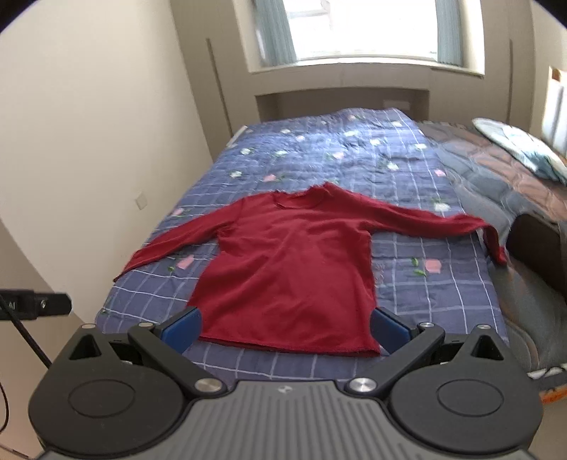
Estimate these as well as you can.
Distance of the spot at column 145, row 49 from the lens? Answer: Around 1.29 m.
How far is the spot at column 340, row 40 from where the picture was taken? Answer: 1.97 m from the camera.
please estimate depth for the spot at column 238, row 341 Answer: Maybe 0.46 m.
